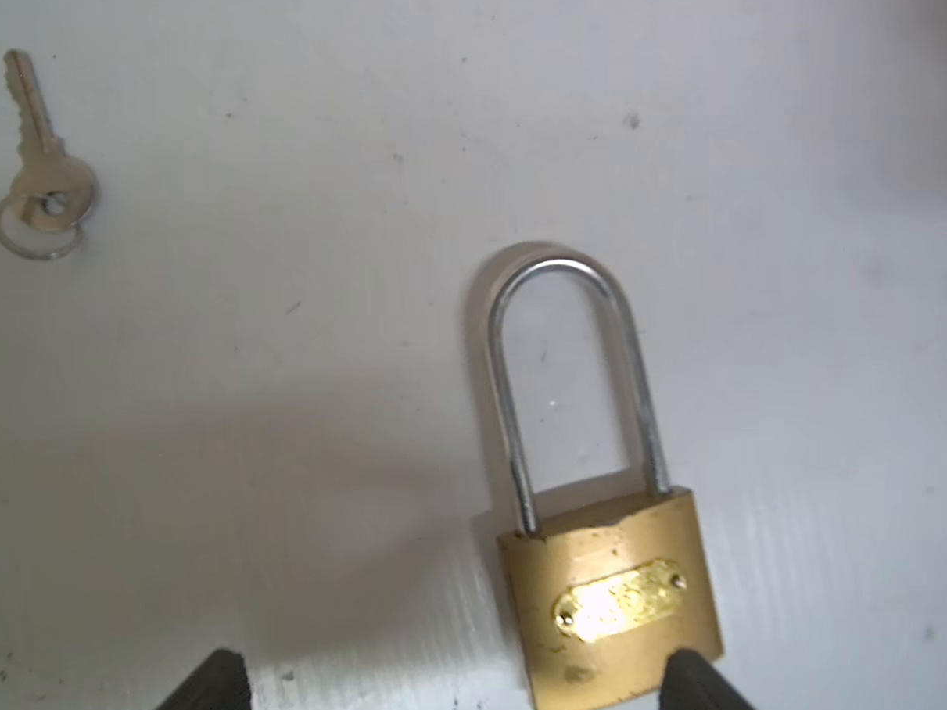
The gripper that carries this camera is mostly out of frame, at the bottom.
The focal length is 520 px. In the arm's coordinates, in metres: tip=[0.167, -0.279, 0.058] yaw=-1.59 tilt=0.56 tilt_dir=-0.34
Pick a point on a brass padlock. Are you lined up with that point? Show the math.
Brass padlock: at (608, 571)
Spot straight below the gripper: (416, 594)
Gap right in the image ≈ 0.049 m
Gap up in the image ≈ 0.007 m
Image right, in the arm's axes = (cos(yaw), sin(yaw)) = (cos(-1.59), sin(-1.59)) = (-0.019, -1.000)
Image up, in the arm's axes = (-sin(yaw), cos(yaw)) = (1.000, -0.019)
Move = gap right × image right + gap up × image up = 0.049 × (-0.019, -1.000) + 0.007 × (1.000, -0.019) = (0.006, -0.049) m
New position = tip + move = (0.167, -0.279) + (0.006, -0.049) = (0.173, -0.328) m
Length of the move = √(0.006² + (-0.049)²) = 0.049 m
Lined up (within 0.02 m)? 0.049 ≥ 0.02, so no
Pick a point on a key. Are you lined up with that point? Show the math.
Key: at (55, 186)
Spot straight below the gripper: (416, 594)
Gap right in the image ≈ -0.092 m
Gap up in the image ≈ 0.100 m
Image right, in the arm's axes = (cos(yaw), sin(yaw)) = (cos(-1.59), sin(-1.59)) = (-0.019, -1.000)
Image up, in the arm's axes = (-sin(yaw), cos(yaw)) = (1.000, -0.019)
Move = gap right × image right + gap up × image up = -0.092 × (-0.019, -1.000) + 0.100 × (1.000, -0.019) = (0.102, 0.090) m
New position = tip + move = (0.167, -0.279) + (0.102, 0.090) = (0.269, -0.189) m
Length of the move = √(0.102² + 0.090²) = 0.136 m
Lined up (within 0.02 m)? 0.136 ≥ 0.02, so no
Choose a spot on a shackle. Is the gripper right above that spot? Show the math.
Shackle: at (545, 261)
Spot straight below the gripper: (416, 594)
Gap right in the image ≈ 0.037 m
Gap up in the image ≈ 0.088 m
Image right, in the arm's axes = (cos(yaw), sin(yaw)) = (cos(-1.59), sin(-1.59)) = (-0.019, -1.000)
Image up, in the arm's axes = (-sin(yaw), cos(yaw)) = (1.000, -0.019)
Move = gap right × image right + gap up × image up = 0.037 × (-0.019, -1.000) + 0.088 × (1.000, -0.019) = (0.087, -0.039) m
New position = tip + move = (0.167, -0.279) + (0.087, -0.039) = (0.254, -0.318) m
Length of the move = √(0.087² + (-0.039)²) = 0.095 m
Lined up (within 0.02 m)? 0.095 ≥ 0.02, so no
